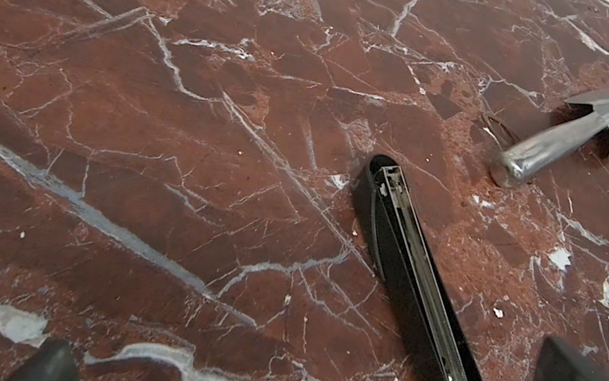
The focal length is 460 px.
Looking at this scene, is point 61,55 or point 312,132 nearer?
point 61,55

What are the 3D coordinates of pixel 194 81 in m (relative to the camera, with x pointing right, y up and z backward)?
(-0.071, 0.067, -0.293)

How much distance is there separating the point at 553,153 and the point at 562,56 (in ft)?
0.587

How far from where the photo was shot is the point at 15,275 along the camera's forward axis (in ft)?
0.715

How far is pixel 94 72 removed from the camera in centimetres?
27.1

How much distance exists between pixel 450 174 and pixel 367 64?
10.1cm

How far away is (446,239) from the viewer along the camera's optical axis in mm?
316

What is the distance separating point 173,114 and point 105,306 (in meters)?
0.106

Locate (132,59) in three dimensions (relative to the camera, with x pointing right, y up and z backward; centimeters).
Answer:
(-10.8, 7.8, -28.4)

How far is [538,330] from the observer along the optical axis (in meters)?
0.313

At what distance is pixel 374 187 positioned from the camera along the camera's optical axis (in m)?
0.280

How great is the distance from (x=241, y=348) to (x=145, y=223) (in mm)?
75

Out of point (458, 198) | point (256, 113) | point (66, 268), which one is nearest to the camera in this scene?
point (66, 268)

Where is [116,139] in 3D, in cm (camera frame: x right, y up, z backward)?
(-10.5, 2.8, -25.9)

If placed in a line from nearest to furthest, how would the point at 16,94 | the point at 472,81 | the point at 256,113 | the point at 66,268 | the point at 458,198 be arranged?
the point at 66,268, the point at 16,94, the point at 256,113, the point at 458,198, the point at 472,81

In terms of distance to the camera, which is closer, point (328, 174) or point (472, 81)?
point (328, 174)

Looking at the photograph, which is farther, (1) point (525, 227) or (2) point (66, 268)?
(1) point (525, 227)

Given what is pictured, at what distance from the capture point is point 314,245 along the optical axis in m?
0.279

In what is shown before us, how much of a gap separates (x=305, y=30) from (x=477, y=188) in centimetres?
17.0

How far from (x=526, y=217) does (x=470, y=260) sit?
2.69 inches

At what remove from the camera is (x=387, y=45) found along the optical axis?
378 mm

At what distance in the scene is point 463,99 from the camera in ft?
1.253

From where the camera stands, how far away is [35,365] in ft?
0.298
